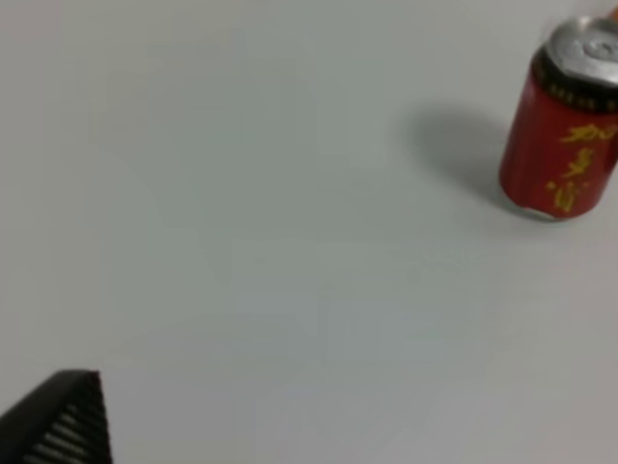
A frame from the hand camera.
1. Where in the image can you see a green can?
I can't see the green can here.
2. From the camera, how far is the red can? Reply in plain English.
The camera is 42.2 cm from the red can.
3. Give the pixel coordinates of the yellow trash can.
I can't tell, because I don't see any yellow trash can.
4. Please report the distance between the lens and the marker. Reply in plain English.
This photo doesn't show any marker.
